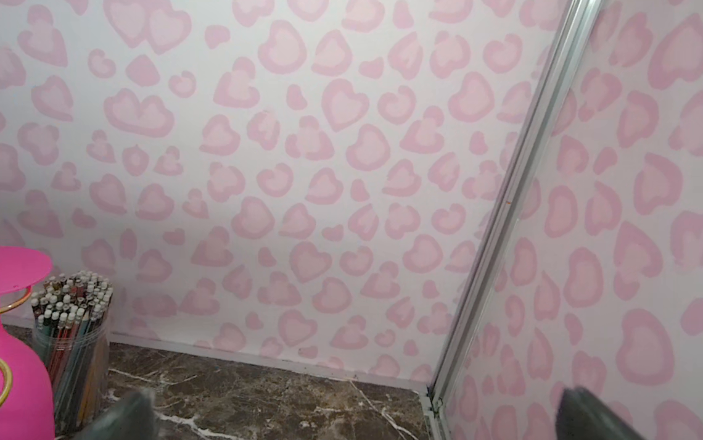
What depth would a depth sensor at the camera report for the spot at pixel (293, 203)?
Somewhere near 27.3 in.

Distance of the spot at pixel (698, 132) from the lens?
16.0 in from the camera.

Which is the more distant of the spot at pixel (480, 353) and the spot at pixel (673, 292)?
That's the spot at pixel (480, 353).

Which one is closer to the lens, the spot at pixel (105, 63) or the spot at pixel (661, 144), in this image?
That would be the spot at pixel (661, 144).

